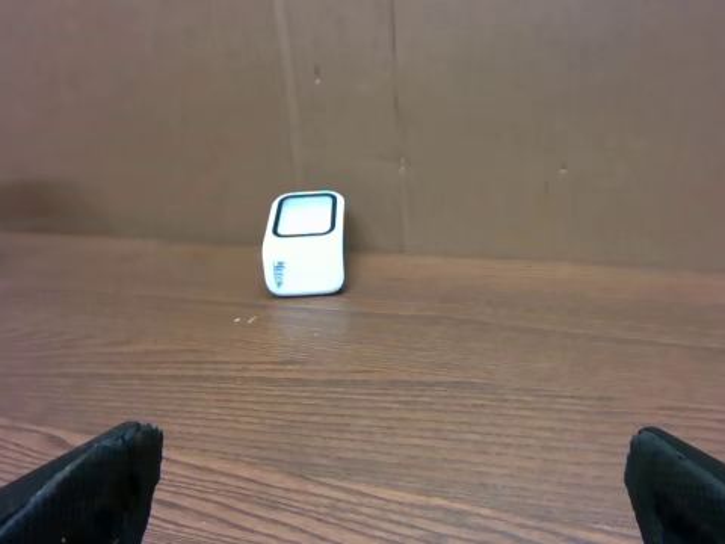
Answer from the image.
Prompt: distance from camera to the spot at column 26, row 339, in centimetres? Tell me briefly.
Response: Maybe 52.6 cm.

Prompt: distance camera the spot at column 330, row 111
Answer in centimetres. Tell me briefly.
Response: Roughly 61.2 cm from the viewpoint.

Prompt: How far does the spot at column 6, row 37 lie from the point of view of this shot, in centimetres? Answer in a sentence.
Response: The camera is 72.6 cm from the spot at column 6, row 37.

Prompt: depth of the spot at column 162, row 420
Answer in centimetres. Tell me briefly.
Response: 39.1 cm, roughly.

